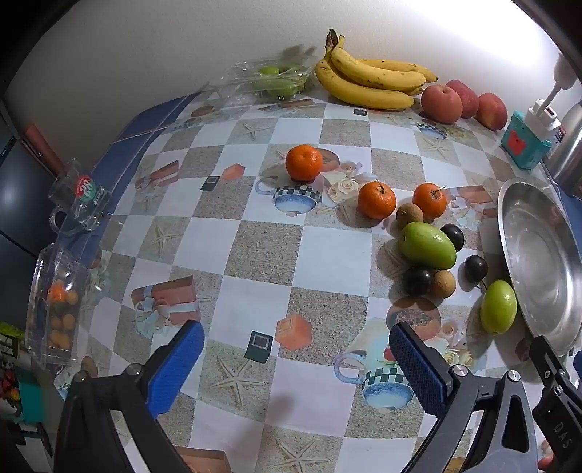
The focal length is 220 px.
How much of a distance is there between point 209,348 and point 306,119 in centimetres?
31.7

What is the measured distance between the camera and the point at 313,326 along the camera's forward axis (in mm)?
177

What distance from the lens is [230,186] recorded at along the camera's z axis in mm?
251

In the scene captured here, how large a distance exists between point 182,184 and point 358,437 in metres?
0.348

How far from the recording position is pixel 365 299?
181 mm

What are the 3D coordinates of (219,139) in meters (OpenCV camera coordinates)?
(-0.113, -0.177, 0.291)

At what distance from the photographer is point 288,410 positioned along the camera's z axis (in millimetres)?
150

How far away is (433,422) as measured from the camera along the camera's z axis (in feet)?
0.410

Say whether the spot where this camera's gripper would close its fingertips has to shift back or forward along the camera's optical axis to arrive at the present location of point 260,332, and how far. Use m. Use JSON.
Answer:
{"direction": "forward", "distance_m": 0.050}

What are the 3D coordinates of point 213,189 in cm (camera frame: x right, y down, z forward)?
(-10.0, -8.2, 25.3)

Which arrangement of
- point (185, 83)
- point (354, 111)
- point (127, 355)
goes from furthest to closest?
point (185, 83)
point (354, 111)
point (127, 355)

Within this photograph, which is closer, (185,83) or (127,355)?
(127,355)

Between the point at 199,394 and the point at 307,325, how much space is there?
0.394 ft

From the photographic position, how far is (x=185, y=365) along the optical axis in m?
0.083

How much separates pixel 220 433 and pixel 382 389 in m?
0.145

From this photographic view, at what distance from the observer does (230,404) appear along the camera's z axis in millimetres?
156

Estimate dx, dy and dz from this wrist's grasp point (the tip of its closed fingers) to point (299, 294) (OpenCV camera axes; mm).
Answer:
(5, -2, 59)

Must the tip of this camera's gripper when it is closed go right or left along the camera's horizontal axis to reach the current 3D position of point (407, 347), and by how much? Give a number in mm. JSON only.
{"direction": "right", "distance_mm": 51}

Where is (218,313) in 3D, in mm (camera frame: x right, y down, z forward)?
(-69, 52, 191)

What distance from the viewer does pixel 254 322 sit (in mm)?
184

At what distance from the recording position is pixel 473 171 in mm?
219

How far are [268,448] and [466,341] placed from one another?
0.198 meters

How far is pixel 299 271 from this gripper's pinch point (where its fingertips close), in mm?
71

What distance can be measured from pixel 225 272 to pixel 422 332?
0.619ft

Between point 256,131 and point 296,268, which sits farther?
point 256,131

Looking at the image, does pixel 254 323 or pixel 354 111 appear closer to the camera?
pixel 254 323

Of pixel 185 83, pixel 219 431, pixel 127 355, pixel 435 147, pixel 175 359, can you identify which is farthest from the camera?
pixel 185 83
